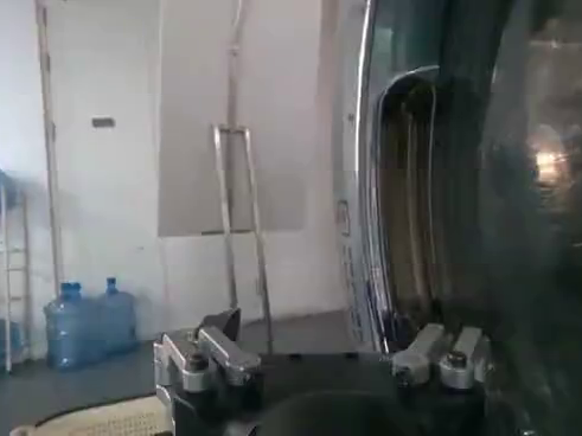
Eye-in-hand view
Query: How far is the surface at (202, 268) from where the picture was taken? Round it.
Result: Around 375 cm.
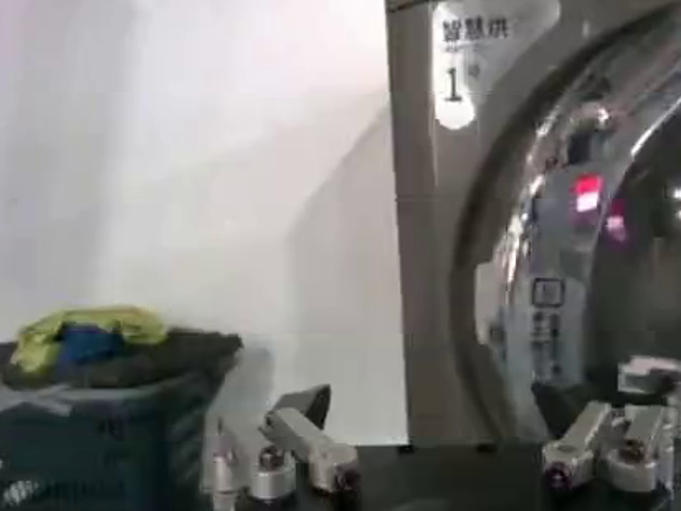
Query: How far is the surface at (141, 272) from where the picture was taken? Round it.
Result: Around 130 cm.
